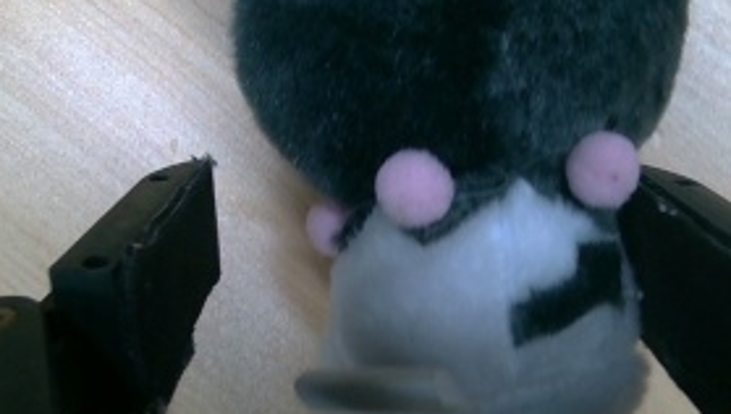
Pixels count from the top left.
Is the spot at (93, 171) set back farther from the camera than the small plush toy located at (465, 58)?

Yes

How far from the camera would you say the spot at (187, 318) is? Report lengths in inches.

About 3.4 inches from the camera.

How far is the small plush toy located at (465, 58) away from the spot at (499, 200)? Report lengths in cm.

They're about 1.7 centimeters apart.

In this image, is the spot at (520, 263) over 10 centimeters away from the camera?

No

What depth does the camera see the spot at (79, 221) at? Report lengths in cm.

Looks like 12.9 centimeters.

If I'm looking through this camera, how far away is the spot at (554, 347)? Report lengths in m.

It's roughly 0.065 meters from the lens.

